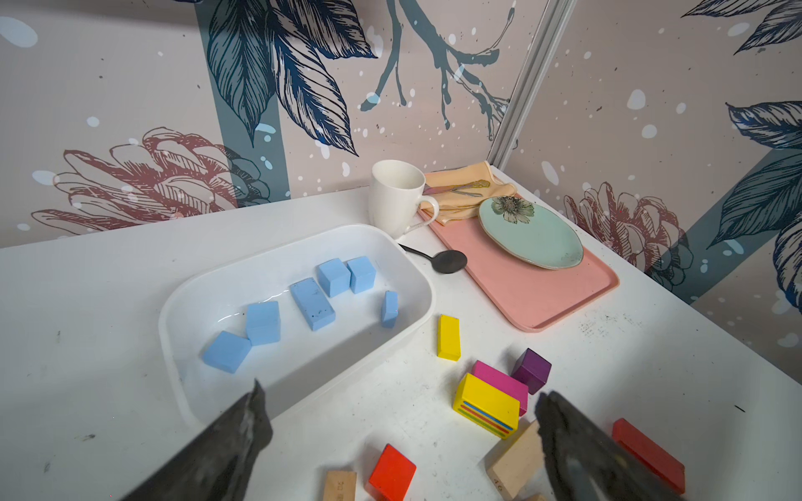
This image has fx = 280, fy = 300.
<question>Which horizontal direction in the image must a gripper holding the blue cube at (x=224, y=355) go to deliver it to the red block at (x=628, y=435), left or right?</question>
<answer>right</answer>
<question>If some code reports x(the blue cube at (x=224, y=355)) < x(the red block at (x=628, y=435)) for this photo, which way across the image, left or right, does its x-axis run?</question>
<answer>right</answer>
